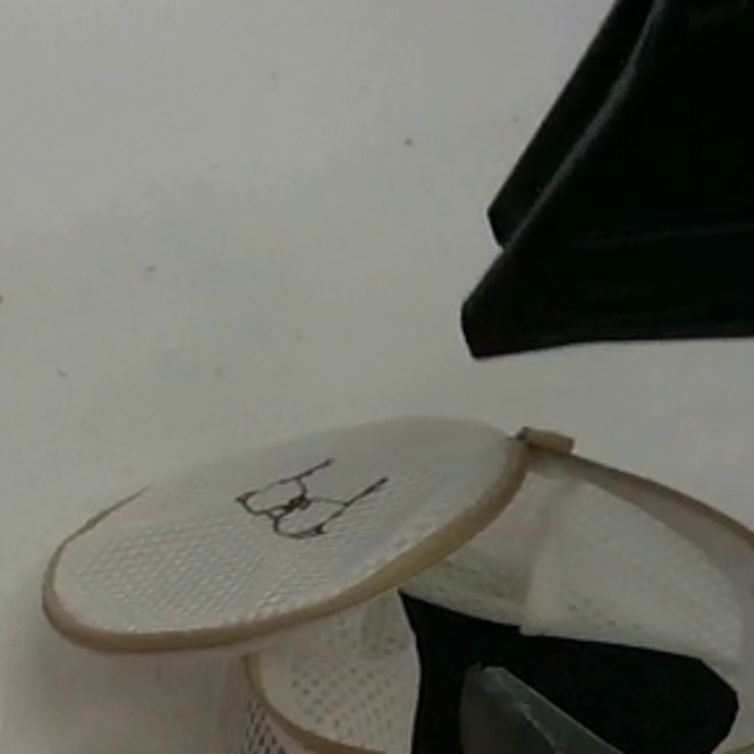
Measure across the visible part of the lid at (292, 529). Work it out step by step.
Actual span ≈ 15.1 cm
Opposite edges: (51, 619), (522, 444)
Span in the image = √((522 − 51)² + (619 − 444)²) = 502 px
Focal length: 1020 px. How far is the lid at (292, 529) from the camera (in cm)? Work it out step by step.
Distance from the camera = focal length × actual span / span in the image = 1020 × 15.1 / 502 = 30.7 cm
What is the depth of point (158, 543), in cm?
32.6
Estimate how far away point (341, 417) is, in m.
0.444
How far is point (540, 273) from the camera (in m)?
0.224
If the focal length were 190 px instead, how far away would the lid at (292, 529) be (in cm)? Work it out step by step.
Distance from the camera = focal length × actual span / span in the image = 190 × 15.1 / 502 = 5.7 cm
